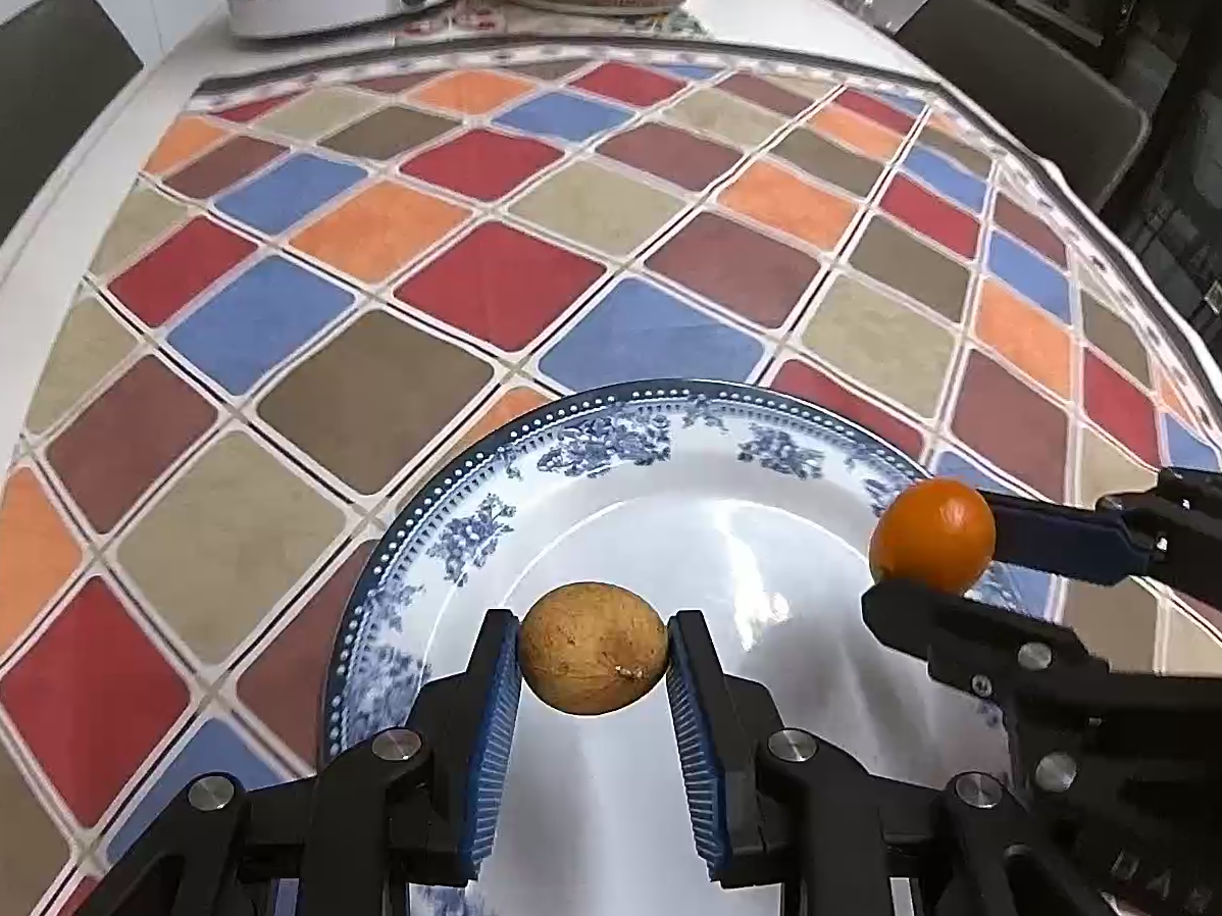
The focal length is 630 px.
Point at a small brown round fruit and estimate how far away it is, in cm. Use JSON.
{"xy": [593, 660], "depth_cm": 10.3}
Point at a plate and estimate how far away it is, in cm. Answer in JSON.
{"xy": [601, 441], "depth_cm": 20.0}
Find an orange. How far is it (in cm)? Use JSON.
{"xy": [932, 535], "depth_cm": 12.8}
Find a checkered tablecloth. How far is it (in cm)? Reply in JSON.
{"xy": [448, 267], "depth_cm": 25.7}
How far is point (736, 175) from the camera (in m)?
0.32
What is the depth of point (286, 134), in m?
0.33
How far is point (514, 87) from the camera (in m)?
0.37
